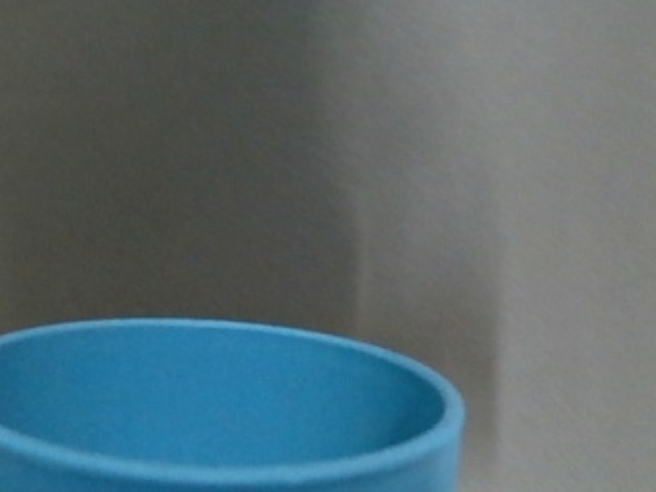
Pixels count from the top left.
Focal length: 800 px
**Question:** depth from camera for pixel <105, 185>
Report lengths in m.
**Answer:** 0.187

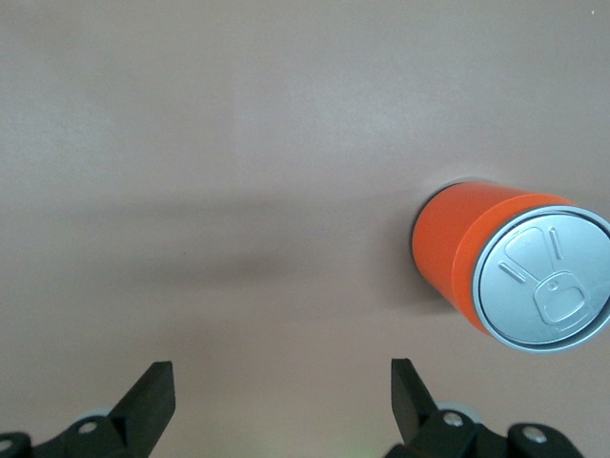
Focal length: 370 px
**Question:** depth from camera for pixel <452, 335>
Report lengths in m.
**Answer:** 0.620

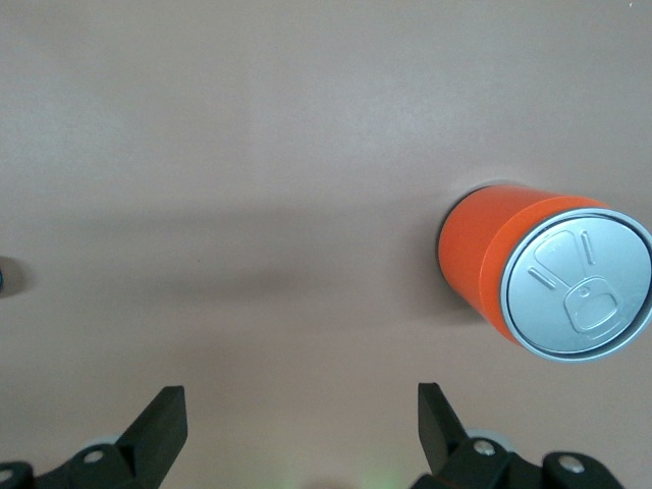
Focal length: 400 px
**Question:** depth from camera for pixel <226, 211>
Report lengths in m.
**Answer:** 0.581

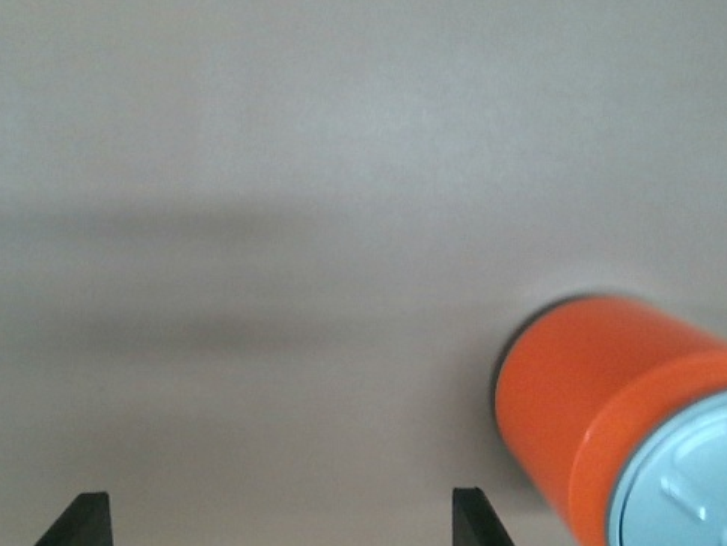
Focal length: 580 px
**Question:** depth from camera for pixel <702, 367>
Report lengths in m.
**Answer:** 0.359

